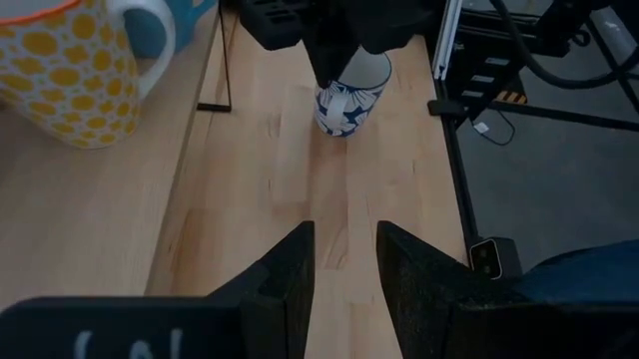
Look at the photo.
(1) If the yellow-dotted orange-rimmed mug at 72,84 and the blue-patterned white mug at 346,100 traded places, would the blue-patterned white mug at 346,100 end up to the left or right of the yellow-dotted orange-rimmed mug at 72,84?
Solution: Left
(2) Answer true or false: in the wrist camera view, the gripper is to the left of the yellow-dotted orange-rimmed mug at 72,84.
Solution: False
